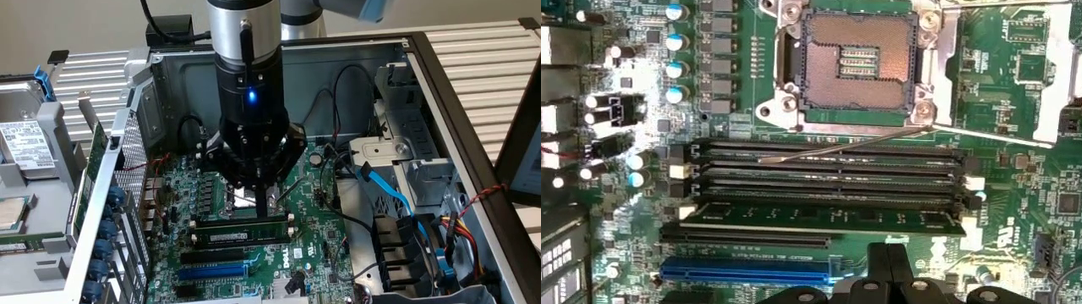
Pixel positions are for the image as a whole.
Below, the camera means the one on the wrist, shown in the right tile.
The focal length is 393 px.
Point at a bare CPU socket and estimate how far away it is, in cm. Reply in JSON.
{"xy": [856, 56], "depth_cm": 20.4}
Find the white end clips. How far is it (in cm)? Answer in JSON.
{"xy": [971, 182], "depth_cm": 19.6}
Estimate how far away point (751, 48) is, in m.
0.203
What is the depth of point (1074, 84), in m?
0.152
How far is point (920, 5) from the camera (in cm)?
20.1
